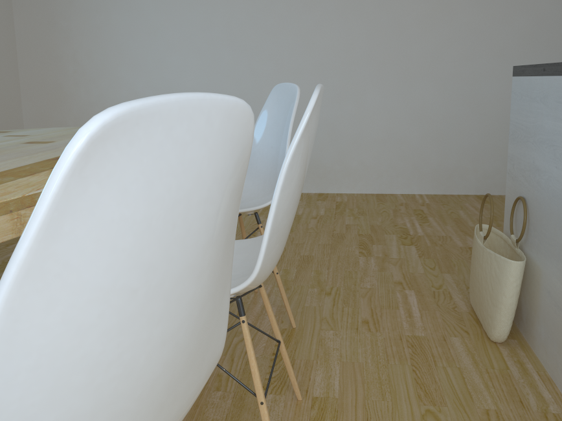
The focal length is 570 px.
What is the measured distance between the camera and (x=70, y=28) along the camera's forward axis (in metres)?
4.61

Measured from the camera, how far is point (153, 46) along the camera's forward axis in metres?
4.56

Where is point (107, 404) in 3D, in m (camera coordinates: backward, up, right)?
(-0.54, -0.18, -0.16)

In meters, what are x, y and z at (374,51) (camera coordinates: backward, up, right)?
(-4.36, 1.22, 0.72)

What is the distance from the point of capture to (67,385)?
0.49m

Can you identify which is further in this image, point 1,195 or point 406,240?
point 406,240

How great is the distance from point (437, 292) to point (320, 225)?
125 cm

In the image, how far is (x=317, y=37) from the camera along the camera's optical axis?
14.4 feet

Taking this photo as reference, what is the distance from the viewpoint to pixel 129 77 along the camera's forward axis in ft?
15.2

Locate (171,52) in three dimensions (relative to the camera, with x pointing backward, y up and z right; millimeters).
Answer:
(-4553, 1272, -884)

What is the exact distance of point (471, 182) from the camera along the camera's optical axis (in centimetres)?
450

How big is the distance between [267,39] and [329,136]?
0.91 metres

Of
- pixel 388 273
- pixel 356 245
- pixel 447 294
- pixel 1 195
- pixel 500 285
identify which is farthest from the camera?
pixel 356 245

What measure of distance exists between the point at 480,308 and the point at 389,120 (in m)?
2.59

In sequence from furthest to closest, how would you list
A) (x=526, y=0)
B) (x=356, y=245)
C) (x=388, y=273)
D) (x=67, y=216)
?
(x=526, y=0) > (x=356, y=245) > (x=388, y=273) > (x=67, y=216)

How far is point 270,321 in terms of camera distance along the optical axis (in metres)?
1.57

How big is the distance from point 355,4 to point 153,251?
13.7 ft

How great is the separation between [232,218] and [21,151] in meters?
1.13

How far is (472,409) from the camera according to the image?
163 cm

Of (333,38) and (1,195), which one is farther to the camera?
(333,38)

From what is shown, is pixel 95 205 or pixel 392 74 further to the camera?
pixel 392 74

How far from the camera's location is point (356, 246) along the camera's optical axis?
317 centimetres

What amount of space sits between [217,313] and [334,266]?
2162 millimetres
